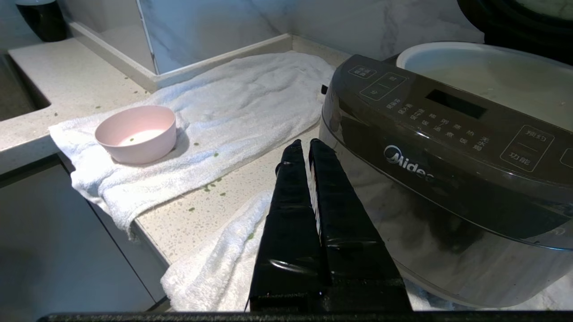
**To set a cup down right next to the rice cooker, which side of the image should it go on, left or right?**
Right

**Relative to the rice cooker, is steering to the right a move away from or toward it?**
Toward

